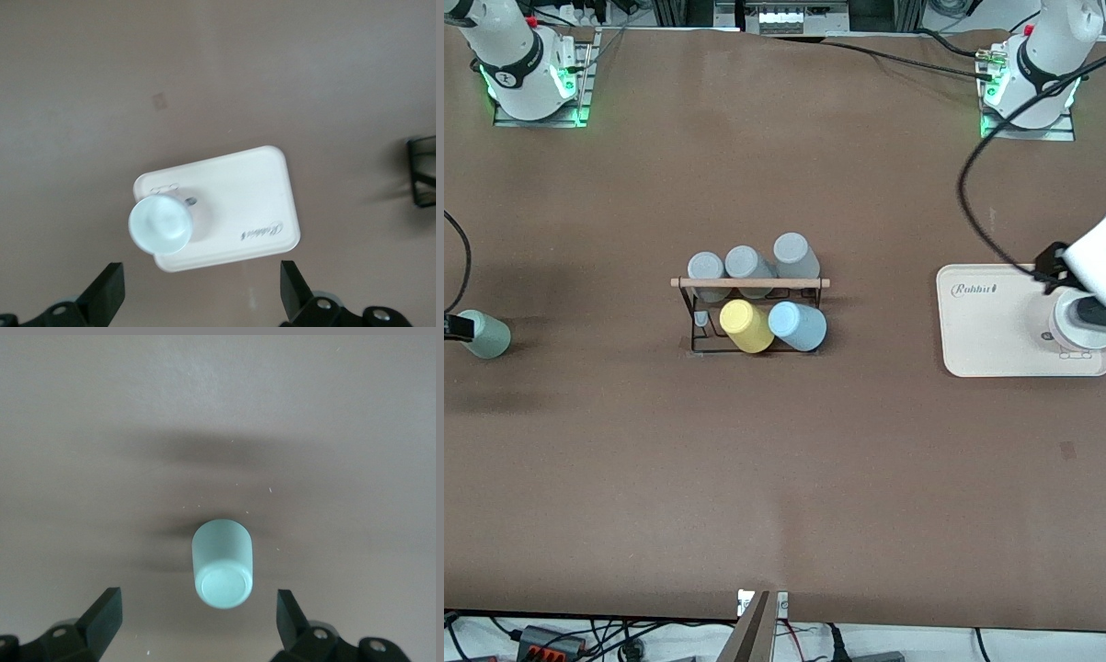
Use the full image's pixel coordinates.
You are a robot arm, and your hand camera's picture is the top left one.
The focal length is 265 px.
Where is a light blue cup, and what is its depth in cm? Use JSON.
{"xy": [161, 224], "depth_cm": 53.9}
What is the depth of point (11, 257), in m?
0.604
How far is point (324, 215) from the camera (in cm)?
52.2
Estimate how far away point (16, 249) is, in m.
0.599
